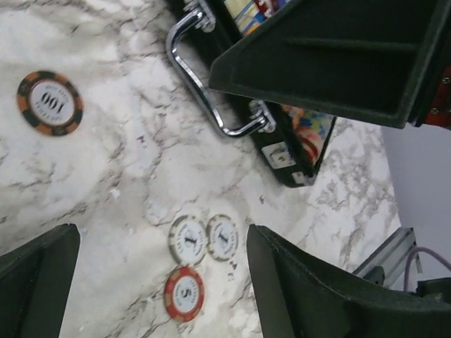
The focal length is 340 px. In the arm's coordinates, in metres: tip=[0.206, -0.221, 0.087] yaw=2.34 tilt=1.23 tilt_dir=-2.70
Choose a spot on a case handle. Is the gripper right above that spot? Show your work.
Case handle: pixel (200, 17)
Where the gripper would land: (77, 242)
Gap right in the image: about 0.071 m
Gap up in the image: about 0.174 m
Image right, in the arm's axes = (cos(yaw), sin(yaw)) = (cos(2.34), sin(2.34)) = (-0.696, 0.718)
Image up, in the arm's axes = (-sin(yaw), cos(yaw)) = (-0.718, -0.696)
Move = gap right * image right + gap up * image up = 0.071 * (-0.696, 0.718) + 0.174 * (-0.718, -0.696) = (-0.174, -0.070) m
New position = tip + move = (0.206, -0.221) + (-0.174, -0.070) = (0.032, -0.291) m
Length of the move = sqrt((-0.174)^2 + (-0.070)^2) = 0.188 m
Lined up (within 0.02 m)? 0.188 >= 0.02, so no
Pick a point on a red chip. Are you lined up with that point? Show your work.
Red chip: pixel (184, 290)
Where the gripper would land: (77, 242)
Gap right in the image: about 0.087 m
Gap up in the image: about -0.031 m
Image right, in the arm's axes = (cos(yaw), sin(yaw)) = (cos(2.34), sin(2.34)) = (-0.696, 0.718)
Image up, in the arm's axes = (-sin(yaw), cos(yaw)) = (-0.718, -0.696)
Move = gap right * image right + gap up * image up = 0.087 * (-0.696, 0.718) + (-0.031) * (-0.718, -0.696) = (-0.038, 0.084) m
New position = tip + move = (0.206, -0.221) + (-0.038, 0.084) = (0.168, -0.137) m
Length of the move = sqrt((-0.038)^2 + 0.084^2) = 0.092 m
Lined up (within 0.02 m)? 0.092 >= 0.02, so no
